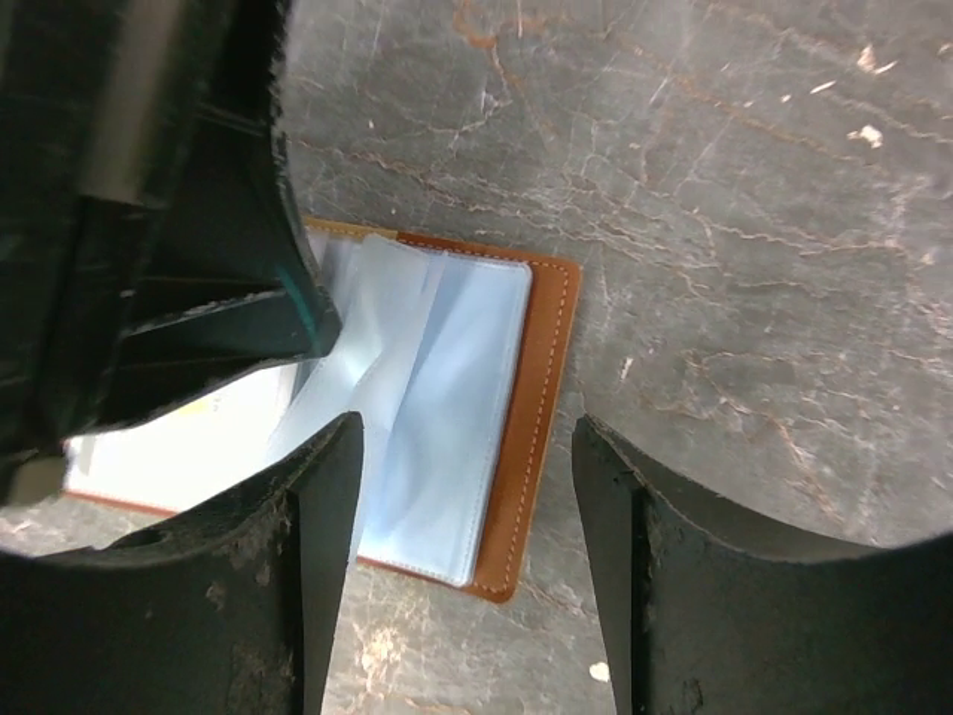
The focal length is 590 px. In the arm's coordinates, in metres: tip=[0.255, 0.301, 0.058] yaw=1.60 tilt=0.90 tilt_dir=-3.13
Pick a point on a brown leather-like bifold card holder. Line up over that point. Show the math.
Brown leather-like bifold card holder: at (557, 276)
Going straight down, the gripper lands at: (464, 421)
Gap right in the image ≈ 0.031 m
Gap up in the image ≈ 0.046 m
Image right, in the arm's axes = (cos(yaw), sin(yaw)) = (cos(1.60), sin(1.60)) = (-0.029, 1.000)
Image up, in the arm's axes = (-sin(yaw), cos(yaw)) = (-1.000, -0.029)
Move = gap right · image right + gap up · image up = 0.031 · (-0.029, 1.000) + 0.046 · (-1.000, -0.029) = (-0.047, 0.030) m
Target = tip + move = (0.255, 0.301) + (-0.047, 0.030) = (0.208, 0.331) m
Length of the move = √((-0.047)² + 0.030²) = 0.056 m
Lined up to begin with (within 0.02 m)? 0.056 ≥ 0.02, so no
